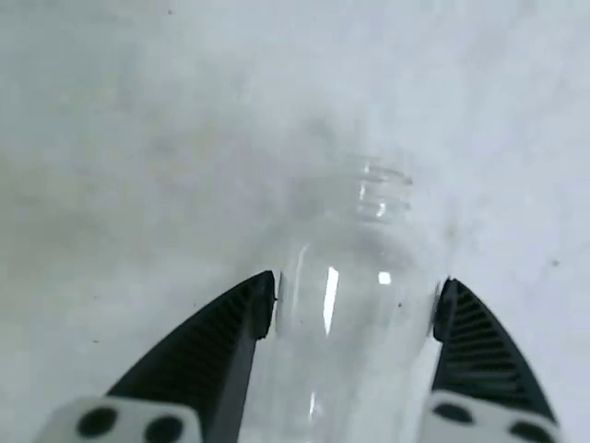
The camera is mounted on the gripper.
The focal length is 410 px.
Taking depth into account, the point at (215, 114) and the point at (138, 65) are 0.025 meters apart.
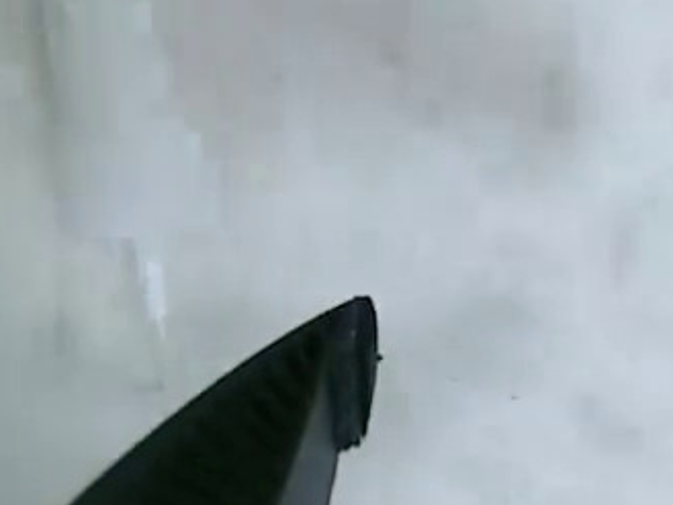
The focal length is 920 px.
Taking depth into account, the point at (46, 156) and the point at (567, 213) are 0.089 meters apart.
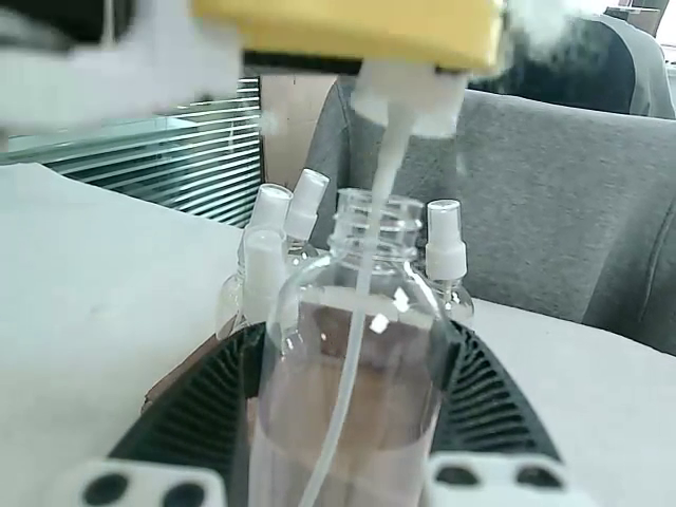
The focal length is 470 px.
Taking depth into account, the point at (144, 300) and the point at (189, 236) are 0.141 meters apart.
